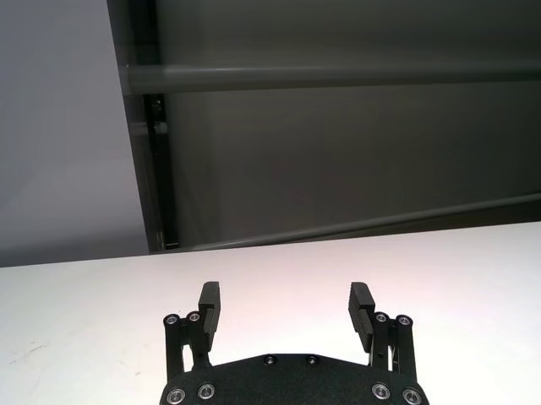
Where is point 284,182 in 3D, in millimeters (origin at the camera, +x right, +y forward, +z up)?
(46, 920, 54)

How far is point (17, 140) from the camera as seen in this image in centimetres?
40.4

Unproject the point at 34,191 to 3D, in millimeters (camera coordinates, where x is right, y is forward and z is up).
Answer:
(-307, 431, 13)

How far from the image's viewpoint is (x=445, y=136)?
3.346ft

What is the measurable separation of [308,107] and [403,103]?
0.292 metres

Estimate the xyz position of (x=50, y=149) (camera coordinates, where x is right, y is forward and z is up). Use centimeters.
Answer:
(-27.7, 41.8, 6.7)

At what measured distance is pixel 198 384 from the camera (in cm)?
10.3

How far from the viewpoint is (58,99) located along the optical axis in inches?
15.80

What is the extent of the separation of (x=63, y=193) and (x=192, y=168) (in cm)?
41.8

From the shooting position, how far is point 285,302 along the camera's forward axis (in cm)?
34.4

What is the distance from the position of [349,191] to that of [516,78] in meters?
0.482

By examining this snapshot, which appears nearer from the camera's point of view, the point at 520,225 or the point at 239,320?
the point at 239,320

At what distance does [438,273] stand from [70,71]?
500mm

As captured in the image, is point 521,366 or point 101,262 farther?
point 101,262

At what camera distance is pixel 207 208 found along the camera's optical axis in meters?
0.889

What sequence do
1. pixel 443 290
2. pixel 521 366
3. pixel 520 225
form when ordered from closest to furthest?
pixel 521 366, pixel 443 290, pixel 520 225

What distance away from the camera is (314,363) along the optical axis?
0.365 feet

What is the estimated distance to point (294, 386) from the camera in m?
0.102

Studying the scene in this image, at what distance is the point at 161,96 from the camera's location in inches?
31.40

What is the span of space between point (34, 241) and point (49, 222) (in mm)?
37

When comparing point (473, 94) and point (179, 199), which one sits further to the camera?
point (473, 94)

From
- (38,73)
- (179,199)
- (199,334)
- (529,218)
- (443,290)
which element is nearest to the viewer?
(199,334)

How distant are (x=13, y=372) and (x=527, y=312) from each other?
0.464 metres
